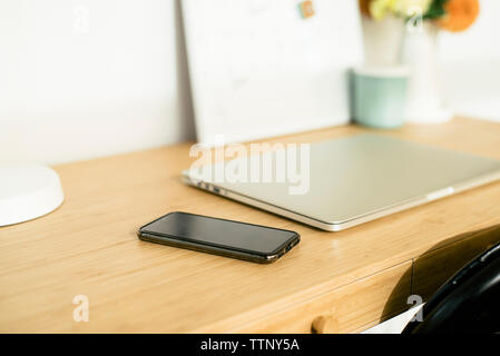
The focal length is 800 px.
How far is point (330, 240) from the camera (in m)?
0.785
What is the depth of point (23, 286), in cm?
71.5
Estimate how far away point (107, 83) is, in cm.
103.3
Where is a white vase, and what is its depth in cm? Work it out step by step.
Position in the image: (423, 76)
Edges: (419, 26), (428, 122)
Apparent size = √((428 − 419)² + (122 − 26)²) = 96 px
Real size ≈ 15.2 cm
Depth = focal length × real size / apparent size = 800 × 15.2 / 96 = 126.7 cm
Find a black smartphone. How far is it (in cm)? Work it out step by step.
Position in the image: (221, 237)
Edges: (141, 227), (296, 244)
Apparent size = √((296 − 141)² + (244 − 227)²) = 156 px
Real size ≈ 15.0 cm
Depth = focal length × real size / apparent size = 800 × 15.0 / 156 = 76.9 cm
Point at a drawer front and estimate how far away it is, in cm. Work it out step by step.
Position in the image: (344, 306)
Edges: (237, 330), (409, 286)
Apparent size = √((409 − 237)² + (330 − 286)²) = 178 px
Real size ≈ 16.3 cm
Depth = focal length × real size / apparent size = 800 × 16.3 / 178 = 73.3 cm
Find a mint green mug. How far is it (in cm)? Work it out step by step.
Position in the image: (380, 96)
Edges: (379, 127), (381, 68)
Apparent size = √((381 − 379)² + (127 − 68)²) = 59 px
Real size ≈ 8.8 cm
Depth = focal length × real size / apparent size = 800 × 8.8 / 59 = 119.3 cm
